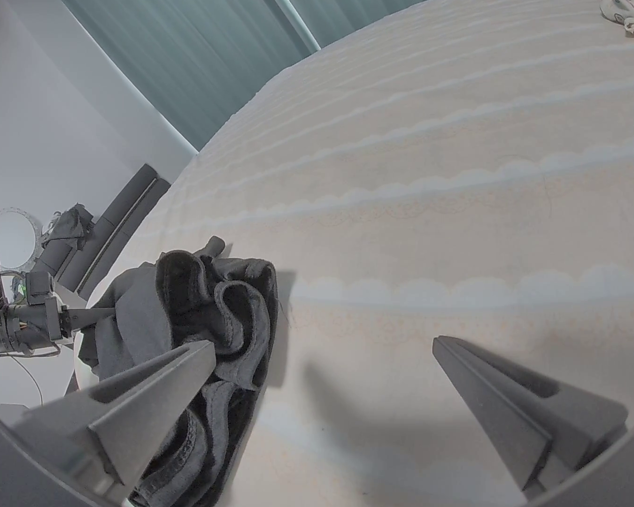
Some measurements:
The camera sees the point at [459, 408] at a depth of 7.9 cm.
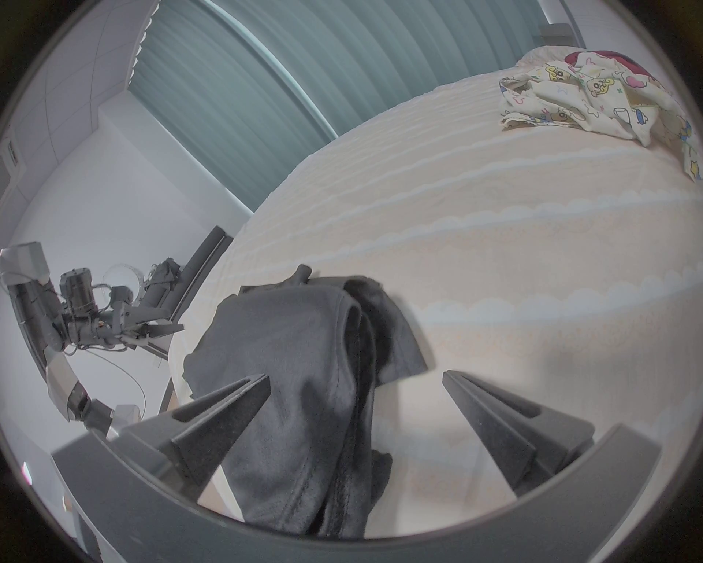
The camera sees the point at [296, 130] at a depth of 129.3 cm.
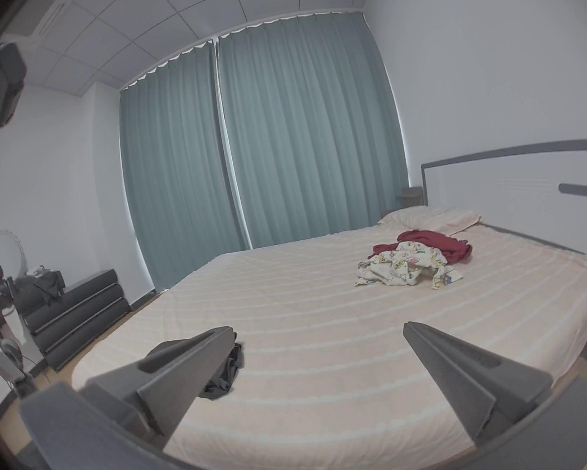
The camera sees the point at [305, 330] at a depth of 50.1 cm.
